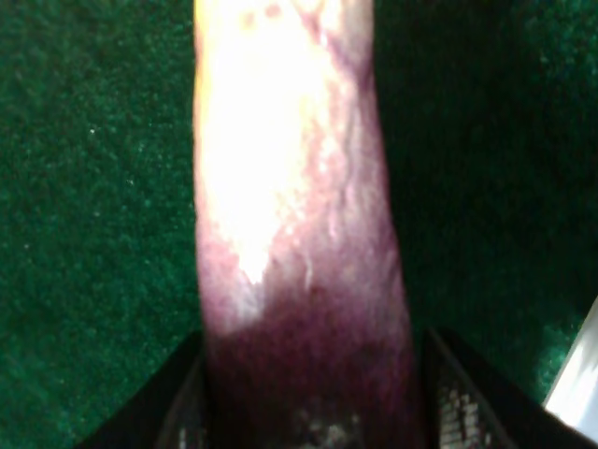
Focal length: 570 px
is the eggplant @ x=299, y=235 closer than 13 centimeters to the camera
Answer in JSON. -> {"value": true}
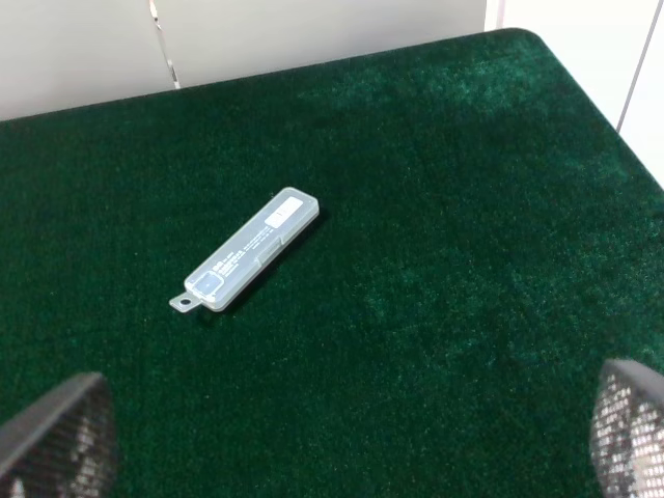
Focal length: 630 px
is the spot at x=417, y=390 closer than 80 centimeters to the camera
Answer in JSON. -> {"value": true}
